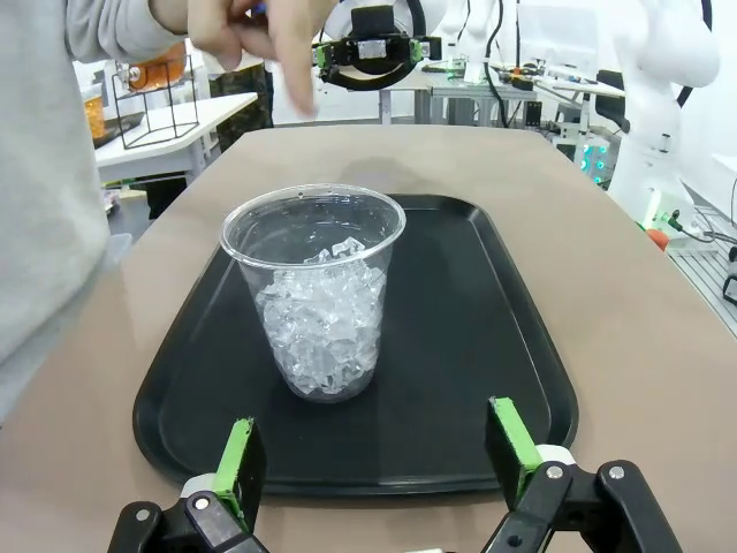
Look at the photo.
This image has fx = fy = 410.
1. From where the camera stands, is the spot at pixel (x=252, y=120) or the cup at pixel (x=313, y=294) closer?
The nearer one is the cup at pixel (x=313, y=294).
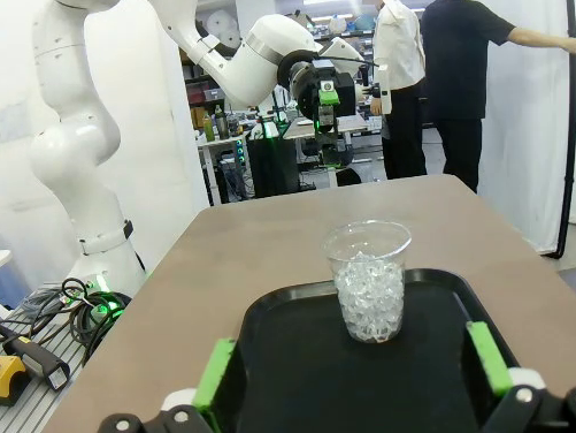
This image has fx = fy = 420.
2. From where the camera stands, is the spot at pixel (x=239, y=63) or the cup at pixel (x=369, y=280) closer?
The nearer one is the cup at pixel (x=369, y=280).
